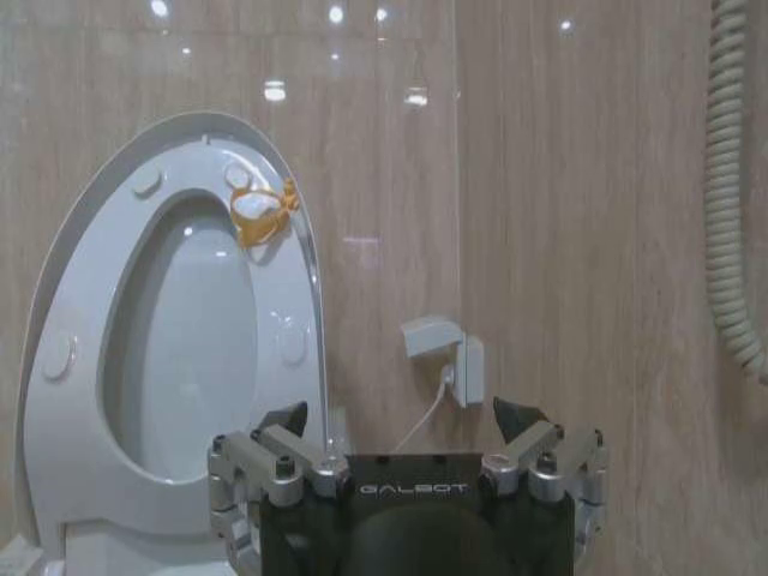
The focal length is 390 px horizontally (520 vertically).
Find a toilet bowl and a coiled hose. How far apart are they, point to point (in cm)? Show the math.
Toilet bowl: at (172, 333), depth ≈ 56.3 cm
Coiled hose: at (742, 341), depth ≈ 25.1 cm
Gap in the image plane ≈ 54.6 cm
Depth gap = 56.3 - 25.1 = 31.2 cm
Straight-line distance = √(gap in the image plane² + depth gap²) = √(54.6² + 31.2²) = 62.9 cm
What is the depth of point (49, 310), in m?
0.507
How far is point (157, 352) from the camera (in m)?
0.555
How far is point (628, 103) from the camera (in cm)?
35.1
